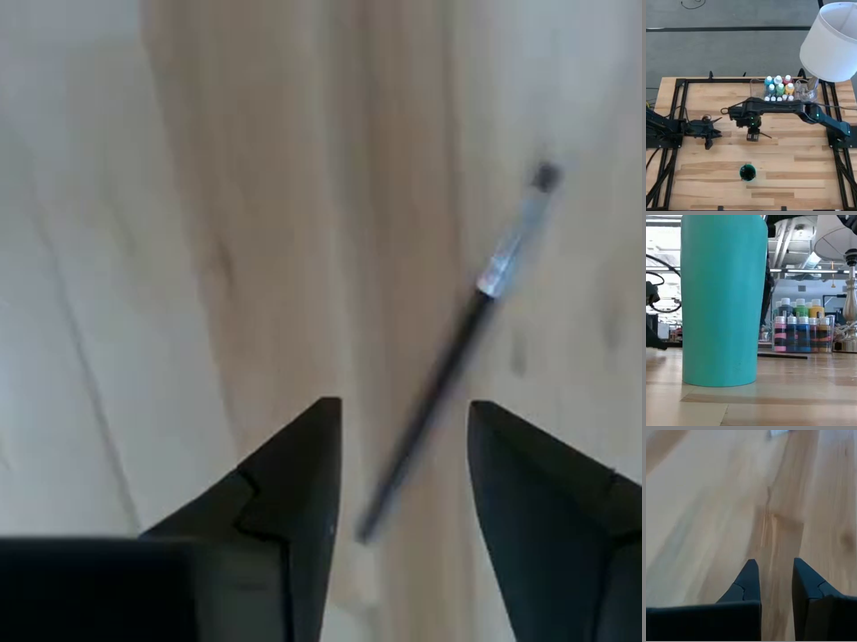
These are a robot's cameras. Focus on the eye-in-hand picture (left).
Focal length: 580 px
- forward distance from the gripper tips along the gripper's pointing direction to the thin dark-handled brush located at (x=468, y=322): 6 centimeters
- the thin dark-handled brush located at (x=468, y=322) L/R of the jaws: Right
